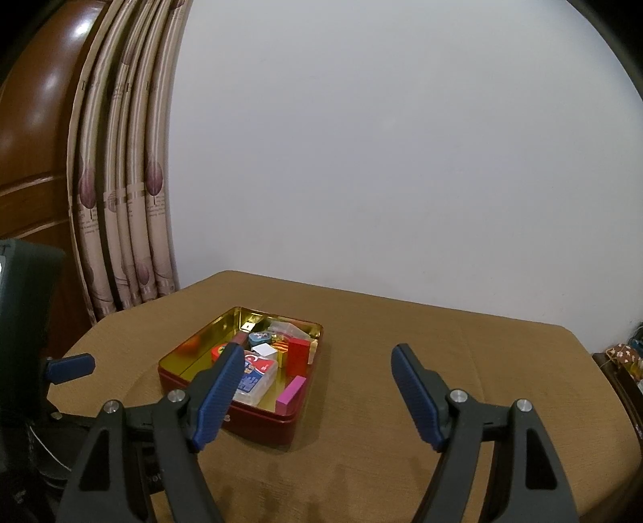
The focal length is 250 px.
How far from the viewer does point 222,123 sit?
737mm

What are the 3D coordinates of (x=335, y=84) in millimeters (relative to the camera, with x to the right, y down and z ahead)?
(45, -595, 594)

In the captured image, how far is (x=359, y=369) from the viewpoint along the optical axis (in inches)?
15.30

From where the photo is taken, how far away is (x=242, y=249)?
887 mm

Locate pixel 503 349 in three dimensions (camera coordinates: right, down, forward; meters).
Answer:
(0.399, 0.159, 0.414)

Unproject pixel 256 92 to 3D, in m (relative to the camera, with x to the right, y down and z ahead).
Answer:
(-0.226, -0.645, 0.664)

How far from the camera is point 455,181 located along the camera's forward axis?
604 millimetres

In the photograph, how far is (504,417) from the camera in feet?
0.21

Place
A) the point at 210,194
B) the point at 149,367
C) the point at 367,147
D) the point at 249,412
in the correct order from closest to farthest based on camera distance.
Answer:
the point at 249,412 → the point at 149,367 → the point at 367,147 → the point at 210,194

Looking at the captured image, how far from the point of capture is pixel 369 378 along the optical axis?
36.9 centimetres

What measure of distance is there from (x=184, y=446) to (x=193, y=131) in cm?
108.2

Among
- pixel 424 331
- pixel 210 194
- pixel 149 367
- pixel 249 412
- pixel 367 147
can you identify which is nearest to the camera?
pixel 249 412

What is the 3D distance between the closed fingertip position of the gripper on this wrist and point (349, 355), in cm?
31.8

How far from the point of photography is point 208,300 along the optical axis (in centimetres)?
59.2

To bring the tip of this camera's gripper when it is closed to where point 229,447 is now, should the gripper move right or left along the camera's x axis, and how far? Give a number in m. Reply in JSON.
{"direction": "left", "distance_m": 0.111}

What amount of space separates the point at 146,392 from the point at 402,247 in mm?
734

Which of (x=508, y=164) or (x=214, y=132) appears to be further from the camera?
(x=214, y=132)

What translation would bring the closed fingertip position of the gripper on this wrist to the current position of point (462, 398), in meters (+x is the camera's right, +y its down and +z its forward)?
(0.053, 0.010, -0.054)

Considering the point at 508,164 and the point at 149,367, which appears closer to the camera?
the point at 149,367

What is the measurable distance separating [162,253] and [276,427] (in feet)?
3.17

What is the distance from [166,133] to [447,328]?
1.29 metres

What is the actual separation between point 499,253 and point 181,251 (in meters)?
1.24

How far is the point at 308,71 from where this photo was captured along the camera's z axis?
0.59 metres

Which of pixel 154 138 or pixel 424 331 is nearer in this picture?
pixel 424 331

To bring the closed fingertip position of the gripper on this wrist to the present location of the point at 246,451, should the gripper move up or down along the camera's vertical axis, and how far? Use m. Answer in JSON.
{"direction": "down", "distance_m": 0.169}

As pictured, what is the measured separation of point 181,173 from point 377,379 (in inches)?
40.54

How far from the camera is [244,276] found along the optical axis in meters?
0.76
